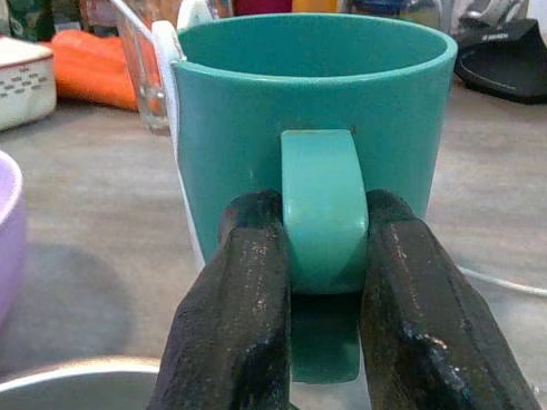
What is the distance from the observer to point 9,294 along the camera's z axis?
0.164m

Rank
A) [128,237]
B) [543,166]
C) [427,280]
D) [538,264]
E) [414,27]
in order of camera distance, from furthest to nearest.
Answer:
1. [543,166]
2. [128,237]
3. [538,264]
4. [414,27]
5. [427,280]

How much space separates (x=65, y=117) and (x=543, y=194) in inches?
15.51

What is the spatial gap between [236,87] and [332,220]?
3.9 centimetres

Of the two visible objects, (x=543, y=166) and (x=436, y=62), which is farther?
(x=543, y=166)

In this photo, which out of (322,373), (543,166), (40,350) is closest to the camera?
(322,373)

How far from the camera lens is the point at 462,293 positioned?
63mm

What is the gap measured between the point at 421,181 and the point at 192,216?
0.074 meters

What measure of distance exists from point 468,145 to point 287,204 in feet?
0.986

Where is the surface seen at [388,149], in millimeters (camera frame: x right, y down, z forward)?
(28, -13, 108)

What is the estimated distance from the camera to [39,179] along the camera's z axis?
314 millimetres

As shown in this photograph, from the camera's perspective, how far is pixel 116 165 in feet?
1.084

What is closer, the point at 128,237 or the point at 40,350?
the point at 40,350

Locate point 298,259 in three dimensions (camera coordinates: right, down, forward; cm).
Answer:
(0.4, 0.9, 7.6)

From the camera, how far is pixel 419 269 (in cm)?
6.6

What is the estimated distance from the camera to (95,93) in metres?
0.428

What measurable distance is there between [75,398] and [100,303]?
0.076 m

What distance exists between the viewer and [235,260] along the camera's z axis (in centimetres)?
7.0

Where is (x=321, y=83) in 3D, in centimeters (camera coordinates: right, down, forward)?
(1.0, -2.6, 9.4)

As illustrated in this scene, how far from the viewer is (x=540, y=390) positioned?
15.1cm

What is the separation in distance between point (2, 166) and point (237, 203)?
0.137 metres

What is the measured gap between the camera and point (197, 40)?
0.161m

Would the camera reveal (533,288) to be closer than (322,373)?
No
